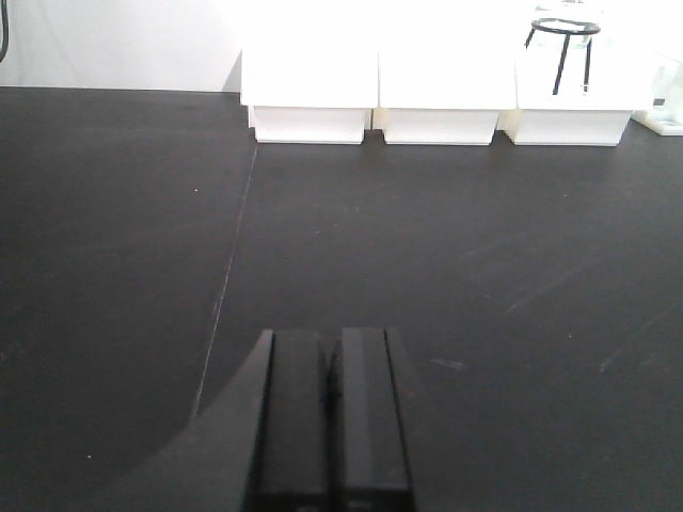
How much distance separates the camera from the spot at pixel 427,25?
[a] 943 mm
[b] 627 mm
[b]
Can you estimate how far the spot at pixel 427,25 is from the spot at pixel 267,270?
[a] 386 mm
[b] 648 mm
[a]
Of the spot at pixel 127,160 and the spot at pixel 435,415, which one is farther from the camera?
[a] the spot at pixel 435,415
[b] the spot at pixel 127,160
[b]
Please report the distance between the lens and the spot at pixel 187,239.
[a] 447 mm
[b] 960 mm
[a]
